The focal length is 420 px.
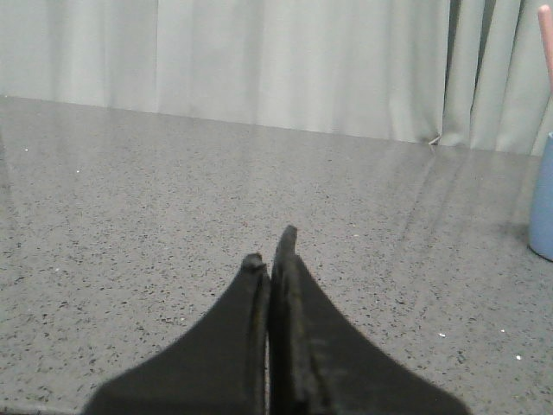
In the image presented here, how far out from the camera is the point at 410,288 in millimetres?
314

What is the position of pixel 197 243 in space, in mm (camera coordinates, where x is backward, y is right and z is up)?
(-343, -65, -44)

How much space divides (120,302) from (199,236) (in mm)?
101

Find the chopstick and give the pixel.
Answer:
[546, 39]

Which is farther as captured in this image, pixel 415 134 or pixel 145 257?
pixel 415 134

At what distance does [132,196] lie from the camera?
0.42m

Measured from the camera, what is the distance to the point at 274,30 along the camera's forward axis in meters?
0.73

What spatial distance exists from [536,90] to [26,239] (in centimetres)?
81.4

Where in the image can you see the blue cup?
(543, 208)

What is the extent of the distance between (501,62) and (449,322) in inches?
24.62

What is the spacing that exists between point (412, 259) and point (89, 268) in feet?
0.82

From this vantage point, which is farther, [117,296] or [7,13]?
[7,13]

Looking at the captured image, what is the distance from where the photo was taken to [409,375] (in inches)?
2.61

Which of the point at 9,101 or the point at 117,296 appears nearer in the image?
the point at 117,296

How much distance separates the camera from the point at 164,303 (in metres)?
0.27

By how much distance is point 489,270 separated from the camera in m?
0.35

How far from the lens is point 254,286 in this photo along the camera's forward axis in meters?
0.10

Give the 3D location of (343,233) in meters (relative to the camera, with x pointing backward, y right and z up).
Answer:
(-0.392, 0.061, -0.041)

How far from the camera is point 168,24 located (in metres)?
0.73
